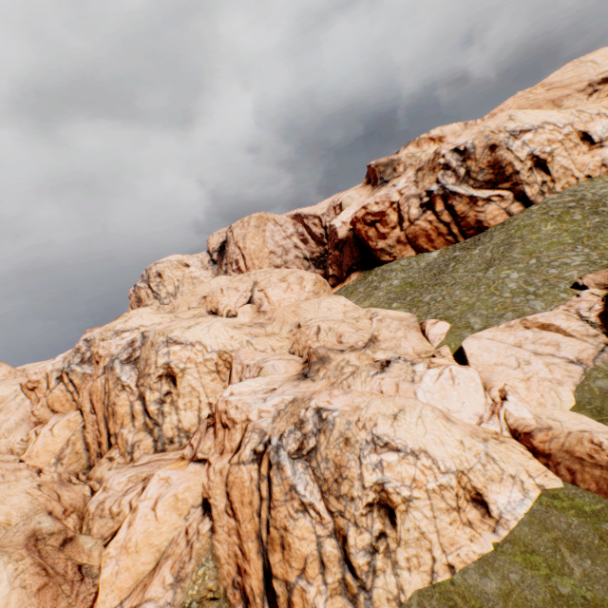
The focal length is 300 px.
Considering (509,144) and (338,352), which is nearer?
(338,352)

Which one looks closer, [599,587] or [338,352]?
[599,587]

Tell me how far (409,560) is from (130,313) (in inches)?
2530

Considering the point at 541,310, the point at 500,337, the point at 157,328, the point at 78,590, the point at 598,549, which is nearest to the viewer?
the point at 598,549

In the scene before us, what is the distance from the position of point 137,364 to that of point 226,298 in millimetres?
18870

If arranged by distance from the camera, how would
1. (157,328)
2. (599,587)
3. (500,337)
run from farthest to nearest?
(157,328), (500,337), (599,587)

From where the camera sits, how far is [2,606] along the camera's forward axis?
43.8 feet

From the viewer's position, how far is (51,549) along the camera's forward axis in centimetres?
1734

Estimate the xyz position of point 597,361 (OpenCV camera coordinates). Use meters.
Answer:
(18.80, 3.69, 19.50)

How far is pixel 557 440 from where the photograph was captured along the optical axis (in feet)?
49.1

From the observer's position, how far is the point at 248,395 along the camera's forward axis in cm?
2078

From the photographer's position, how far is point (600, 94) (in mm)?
46656

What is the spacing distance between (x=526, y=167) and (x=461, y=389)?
38453 millimetres

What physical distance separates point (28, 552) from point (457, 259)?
46.6 meters

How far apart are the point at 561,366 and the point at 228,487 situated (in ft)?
73.3

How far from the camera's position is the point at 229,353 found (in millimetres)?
34125

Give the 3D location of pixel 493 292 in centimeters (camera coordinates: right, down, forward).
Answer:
(1861, -117, 2984)

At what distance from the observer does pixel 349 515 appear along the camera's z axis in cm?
1327

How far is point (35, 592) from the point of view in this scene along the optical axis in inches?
569

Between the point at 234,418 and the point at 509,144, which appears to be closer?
the point at 234,418

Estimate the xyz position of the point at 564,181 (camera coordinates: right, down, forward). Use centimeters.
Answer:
(3603, -1687, 4200)

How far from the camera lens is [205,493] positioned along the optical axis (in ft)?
59.1

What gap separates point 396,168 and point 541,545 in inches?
2564
